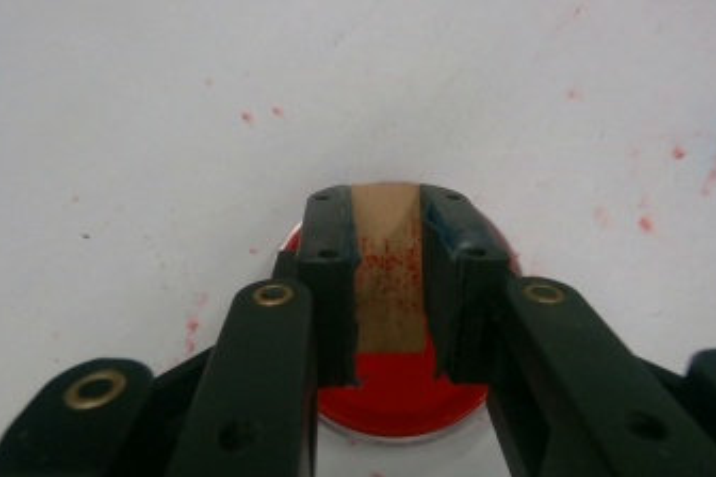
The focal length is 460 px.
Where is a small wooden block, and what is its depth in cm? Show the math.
Pixel: (388, 314)
Edge pixels: (384, 183), (392, 351)
Span in pixels = √((392 − 384)² + (351 − 183)²) = 168 px
Physical span ≈ 3.9 cm
Depth = focal length × physical span / span in pixels = 460 × 3.9 / 168 = 10.7 cm
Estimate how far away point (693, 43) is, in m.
0.168
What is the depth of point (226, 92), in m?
0.180
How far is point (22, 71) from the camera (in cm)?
19.2
